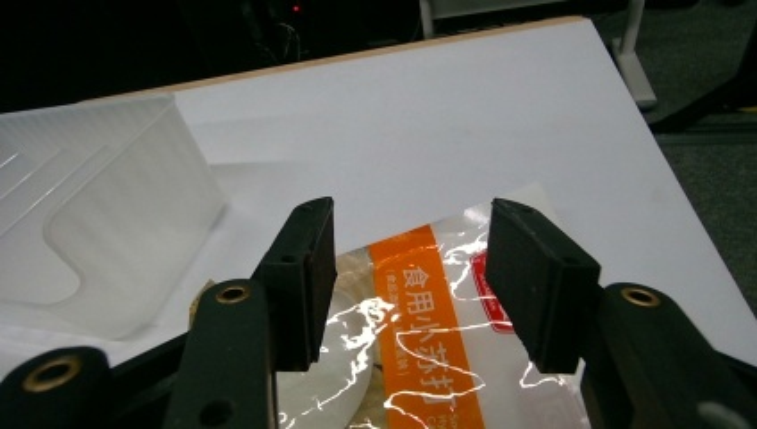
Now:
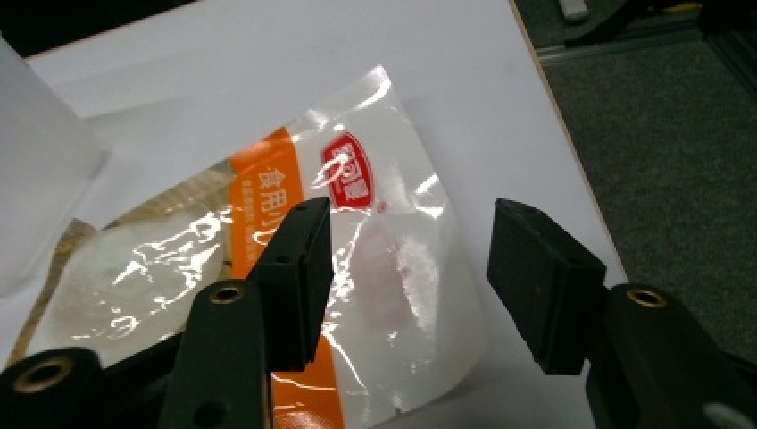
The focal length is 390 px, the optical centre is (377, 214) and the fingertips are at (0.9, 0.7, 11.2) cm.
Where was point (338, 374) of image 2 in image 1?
out of view
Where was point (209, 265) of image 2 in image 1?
[361, 367]
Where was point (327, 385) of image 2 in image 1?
out of view
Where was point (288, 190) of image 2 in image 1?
[433, 293]
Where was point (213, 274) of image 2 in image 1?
[365, 377]
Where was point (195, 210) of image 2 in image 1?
[339, 299]
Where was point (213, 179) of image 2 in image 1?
[354, 266]
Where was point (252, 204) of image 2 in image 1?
[398, 303]
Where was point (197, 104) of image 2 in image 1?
[318, 172]
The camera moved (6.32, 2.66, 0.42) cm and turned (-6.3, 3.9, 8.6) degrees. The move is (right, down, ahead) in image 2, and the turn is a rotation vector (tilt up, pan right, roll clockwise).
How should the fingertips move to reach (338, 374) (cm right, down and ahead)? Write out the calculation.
In image 1: out of view, so can't triangulate
Estimated depth ≈ 14.0 cm
Right of the camera = (x - centre x) × depth / focal length = (338 - 377) × 14.0 / 390 = -1.4 cm
Down from the camera = (y - centre y) × depth / focal length = (374 - 214) × 14.0 / 390 = 5.7 cm
Offset = (right, down, depth) - fingertips = (-1.4, 5.7, 14.0) - (0.9, 0.7, 11.2) = (-2.3, 5.0, 2.8) cm
If I closed now, would that point be between the fingertips? no
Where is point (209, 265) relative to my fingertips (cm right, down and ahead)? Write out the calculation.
In image 1: (361, 367)
Lens distortion: small
Corrected for the turn = (361, 367) rotated by (6.3, -3.9, -8.6) degrees = (355, 322)
Disparity in x = 355 - 209 = 146 px
Pixels from centre = 355 - 377 = -22 px
Depth = (focal length × move right - pixels from centre × move ahead) / disparity = (390 × 6.32 - (-22) × 0.42) / 146 = (2464.8 - (-9.24)) / 146 = 2474.04 / 146 = 16.9 cm
Right of the camera = (x - centre x) × depth / focal length = (209 - 377) × 16.9 / 390 = -7.3 cm
Down from the camera = (y - centre y) × depth / focal length = (265 - 214) × 16.9 / 390 = 2.2 cm
Offset = (right, down, depth) - fingertips = (-7.3, 2.2, 16.9) - (0.9, 0.7, 11.2) = (-8.2, 1.5, 5.7) cm
If I closed now, would that point be between the fingertips? no
